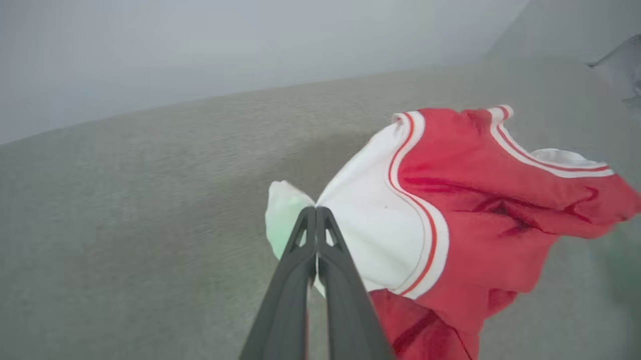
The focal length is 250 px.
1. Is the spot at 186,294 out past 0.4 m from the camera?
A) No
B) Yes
A
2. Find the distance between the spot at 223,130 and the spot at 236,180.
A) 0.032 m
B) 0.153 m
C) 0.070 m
C
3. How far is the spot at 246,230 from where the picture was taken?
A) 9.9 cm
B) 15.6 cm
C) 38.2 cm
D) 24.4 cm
D
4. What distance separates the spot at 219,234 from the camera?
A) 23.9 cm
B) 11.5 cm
A
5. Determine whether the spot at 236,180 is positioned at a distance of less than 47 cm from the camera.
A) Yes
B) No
A
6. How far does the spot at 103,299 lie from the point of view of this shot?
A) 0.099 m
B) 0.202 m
B
